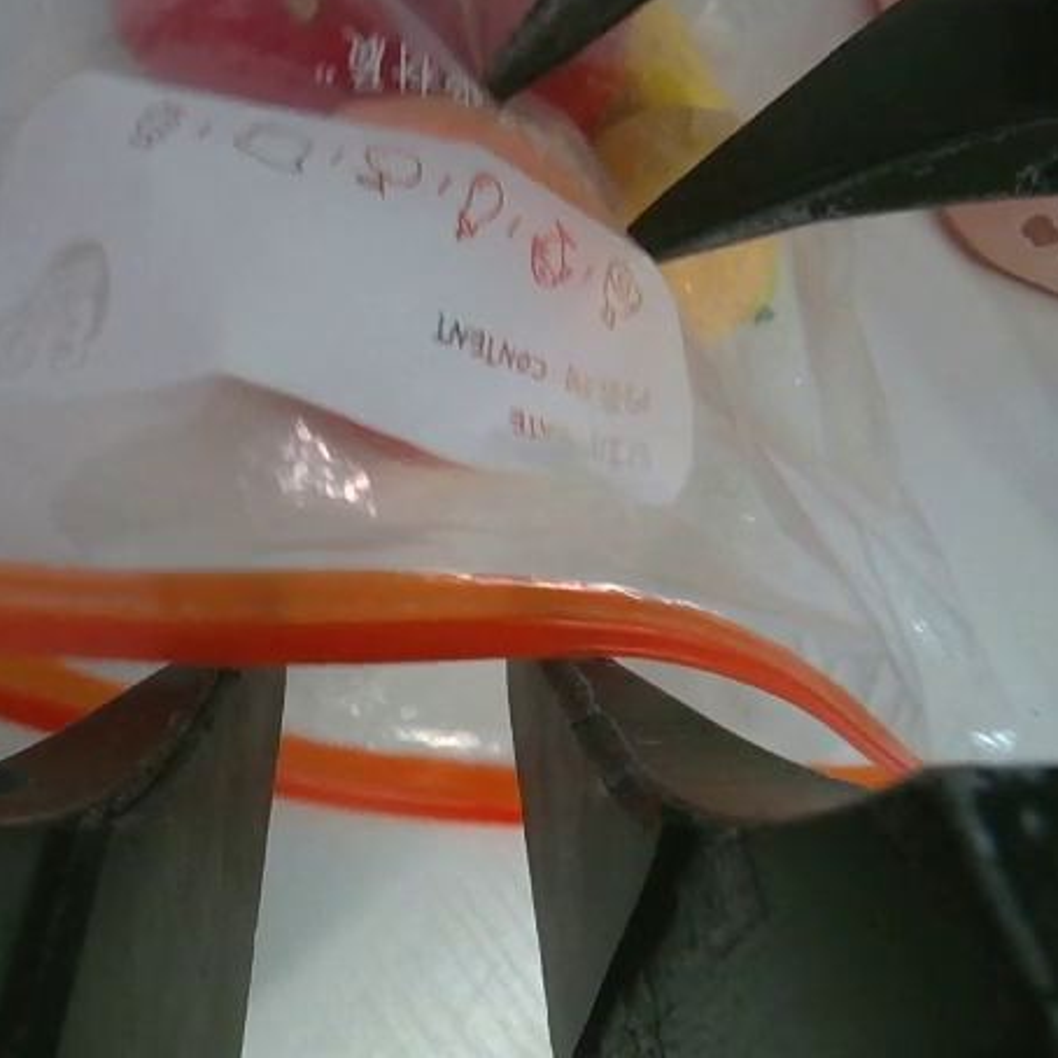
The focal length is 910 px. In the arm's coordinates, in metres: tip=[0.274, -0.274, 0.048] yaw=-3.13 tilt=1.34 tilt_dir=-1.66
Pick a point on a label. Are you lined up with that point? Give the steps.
Label: at (378, 276)
Going straight down, the gripper lands at: (319, 669)
Offset right in the picture ≈ -0.019 m (measured parallel to the ground, though from here the point appears right of the landing spot)
Offset up in the picture ≈ 0.035 m
Picture right, in the arm's axes = (cos(yaw), sin(yaw)) = (cos(-3.13), sin(-3.13)) = (-1.000, -0.012)
Picture up, in the arm's axes = (-sin(yaw), cos(yaw)) = (0.012, -1.000)
Move = offset right × picture right + offset up × picture up = -0.019 × (-1.000, -0.012) + 0.035 × (0.012, -1.000) = (0.019, -0.035) m
Goal = tip + move = (0.274, -0.274) + (0.019, -0.035) = (0.293, -0.309) m
Length of the move = √(0.019² + (-0.035)²) = 0.040 m
Lined up (within 0.02 m)? 0.040 ≥ 0.02, so no
